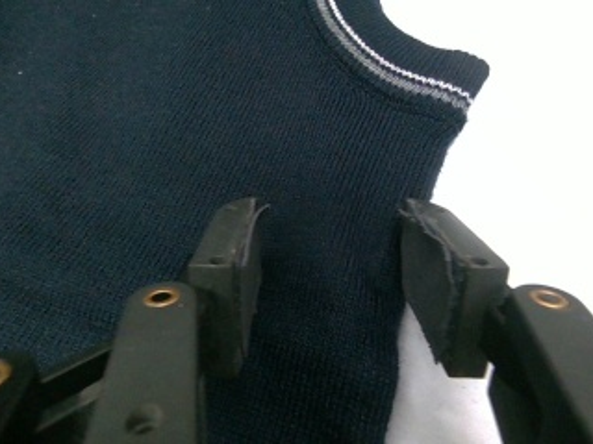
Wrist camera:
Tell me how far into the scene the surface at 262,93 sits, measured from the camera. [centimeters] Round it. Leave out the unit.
14
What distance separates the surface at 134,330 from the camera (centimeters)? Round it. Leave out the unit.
6
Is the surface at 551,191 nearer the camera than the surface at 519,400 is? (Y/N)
N.
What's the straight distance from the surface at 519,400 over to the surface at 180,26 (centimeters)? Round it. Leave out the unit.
17
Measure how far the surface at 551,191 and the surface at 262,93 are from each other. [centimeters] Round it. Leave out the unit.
10
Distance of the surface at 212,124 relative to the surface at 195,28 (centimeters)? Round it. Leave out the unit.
6
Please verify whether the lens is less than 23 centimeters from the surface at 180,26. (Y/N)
Y.
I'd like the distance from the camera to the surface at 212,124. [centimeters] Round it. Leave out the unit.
13
